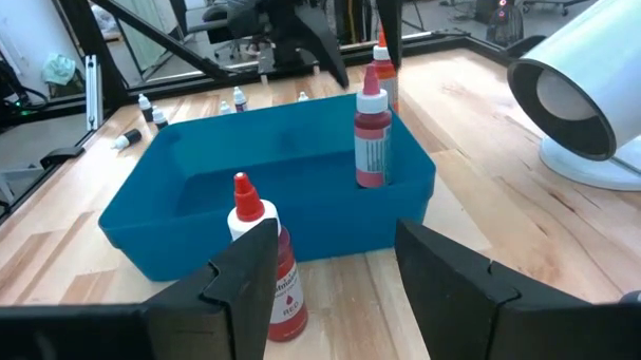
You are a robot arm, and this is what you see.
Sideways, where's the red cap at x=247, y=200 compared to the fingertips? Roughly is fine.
Left by 37 mm.
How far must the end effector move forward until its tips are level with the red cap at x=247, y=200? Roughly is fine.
Roughly 57 mm.
